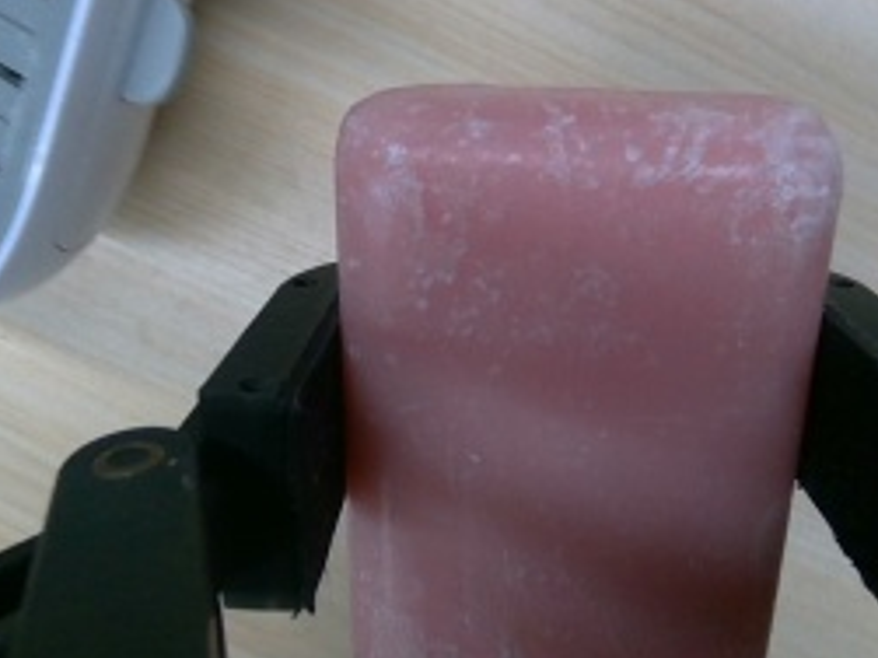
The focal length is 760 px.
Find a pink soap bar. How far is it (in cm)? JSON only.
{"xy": [585, 229], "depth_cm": 7.4}
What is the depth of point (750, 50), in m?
0.155
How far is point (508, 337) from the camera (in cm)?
7.7
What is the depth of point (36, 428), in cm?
19.2
